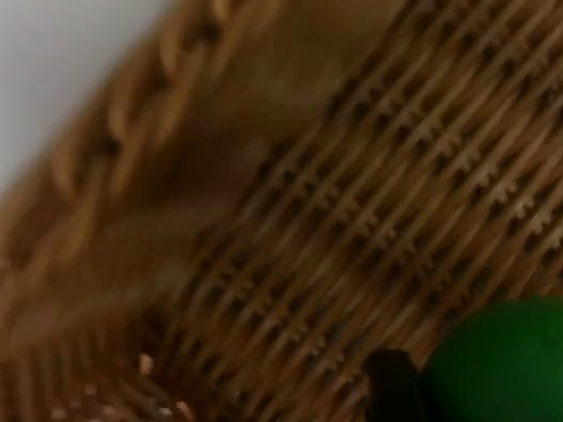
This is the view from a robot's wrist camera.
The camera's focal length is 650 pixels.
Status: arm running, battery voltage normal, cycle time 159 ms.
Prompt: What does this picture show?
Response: It shows a blurry close-up of the inside of a brown woven basket, with a rounded green object in one corner of the view.

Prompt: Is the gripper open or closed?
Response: I can't tell, because the gripper's fingers aren't clearly visible.

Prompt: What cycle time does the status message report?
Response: The reported cycle time is 159 ms.

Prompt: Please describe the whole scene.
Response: The camera is looking closely into a brown wicker basket with a braided rim, and a pale surface is visible beyond the rim. A smooth, rounded green object with something dark beside it is at the lower right. The image is rather dark and partly blurred.

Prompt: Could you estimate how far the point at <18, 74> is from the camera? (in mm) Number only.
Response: 155

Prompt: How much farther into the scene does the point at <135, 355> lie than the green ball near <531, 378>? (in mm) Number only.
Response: 53

